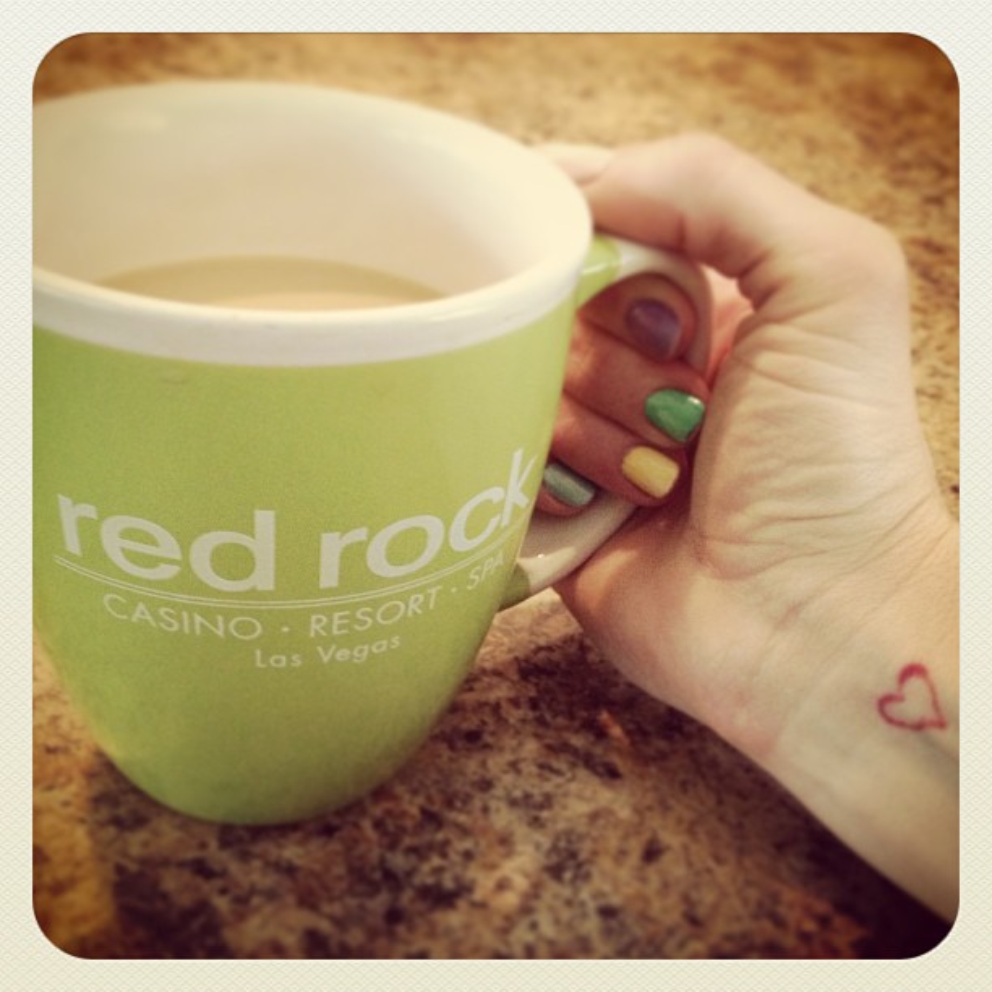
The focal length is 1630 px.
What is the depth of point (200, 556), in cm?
26.7
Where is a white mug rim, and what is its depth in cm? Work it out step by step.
Pixel: (324, 328)
Endpoints: (38, 299), (587, 245)
Size in pixels = sqrt((587 - 38)^2 + (299 - 245)^2) = 552 px
Physical size: about 8.6 cm
Depth = focal length * physical size / size in pixels = 1630 * 8.6 / 552 = 25.4 cm
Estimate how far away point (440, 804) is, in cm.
32.1
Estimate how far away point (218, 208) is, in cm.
33.9
